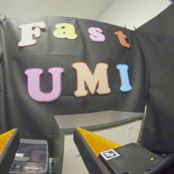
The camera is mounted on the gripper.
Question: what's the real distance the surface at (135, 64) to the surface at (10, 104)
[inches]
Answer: 51.7 inches

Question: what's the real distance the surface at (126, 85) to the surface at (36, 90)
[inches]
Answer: 32.3 inches

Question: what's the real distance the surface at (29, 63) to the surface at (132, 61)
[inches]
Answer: 42.1 inches

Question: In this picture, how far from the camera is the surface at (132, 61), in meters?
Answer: About 1.169 meters from the camera.

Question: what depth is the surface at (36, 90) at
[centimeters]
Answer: It's about 74.3 centimeters away.

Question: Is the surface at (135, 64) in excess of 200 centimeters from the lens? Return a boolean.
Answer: False

